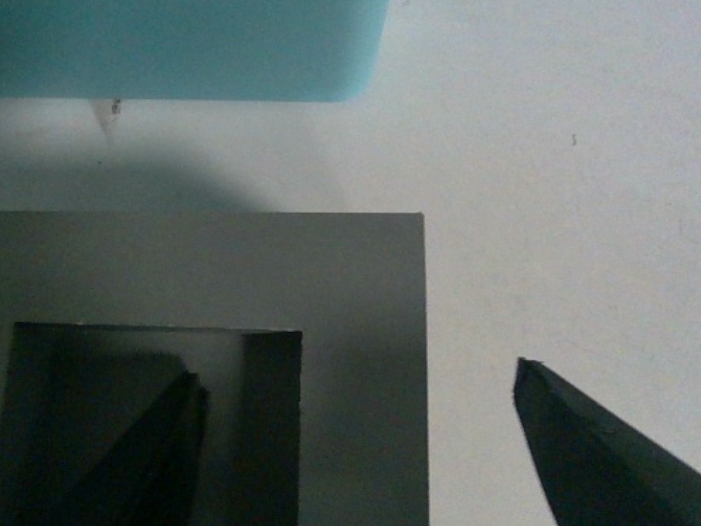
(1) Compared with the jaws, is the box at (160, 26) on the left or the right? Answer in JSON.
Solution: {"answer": "left"}
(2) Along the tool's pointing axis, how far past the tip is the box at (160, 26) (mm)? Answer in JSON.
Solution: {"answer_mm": 75}
